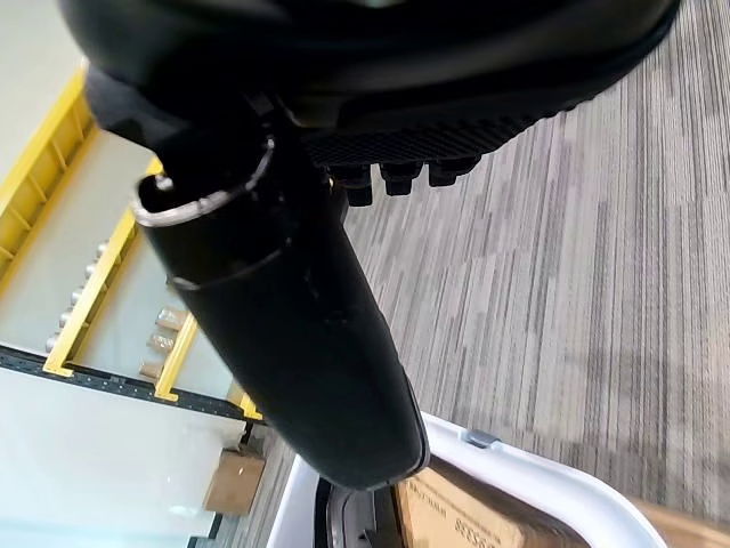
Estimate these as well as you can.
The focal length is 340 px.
depth at the surface at (444,153) (millimetres):
71
the surface at (412,506) z-depth (millimetres):
345
real distance the surface at (412,506) to the surface at (540,163) (millimetres):
956
